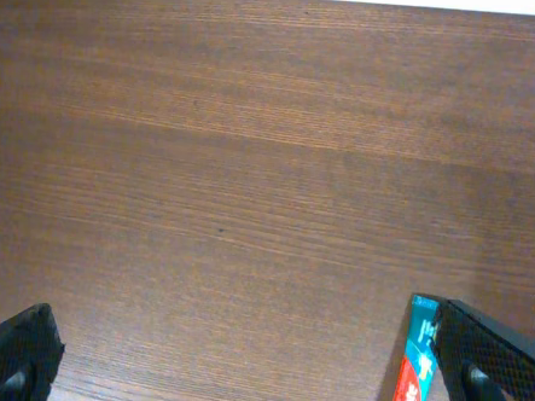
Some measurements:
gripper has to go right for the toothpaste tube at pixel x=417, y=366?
yes
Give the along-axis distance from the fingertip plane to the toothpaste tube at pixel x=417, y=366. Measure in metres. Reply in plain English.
Looking down the gripper's axis, the fingertips are behind the toothpaste tube at pixel x=417, y=366 by 0.15m.
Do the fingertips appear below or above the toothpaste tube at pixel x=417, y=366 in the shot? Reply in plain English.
The fingertips appear above the toothpaste tube at pixel x=417, y=366 in the shot.
